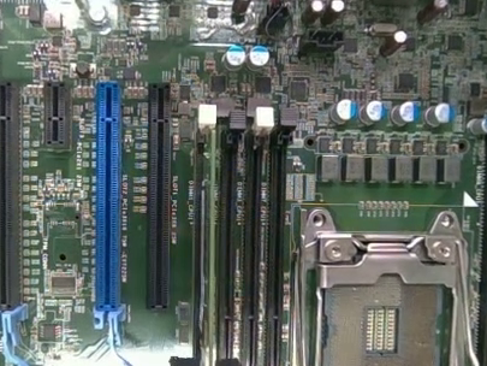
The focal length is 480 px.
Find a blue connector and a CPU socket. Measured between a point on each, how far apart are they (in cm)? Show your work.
Blue connector: pixel (108, 310), depth ≈ 19.1 cm
CPU socket: pixel (395, 356), depth ≈ 20.3 cm
Gap in the image plane ≈ 12.3 cm
Depth gap = 20.3 − 19.1 = 1.2 cm
Straight-line distance = √(gap in the image plane² + depth gap²) = √(12.3² + 1.2²) = 12.4 cm
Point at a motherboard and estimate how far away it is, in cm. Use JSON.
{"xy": [89, 183], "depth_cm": 19.6}
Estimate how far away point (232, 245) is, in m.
0.20
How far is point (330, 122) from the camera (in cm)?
19.9
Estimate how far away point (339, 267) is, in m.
0.20
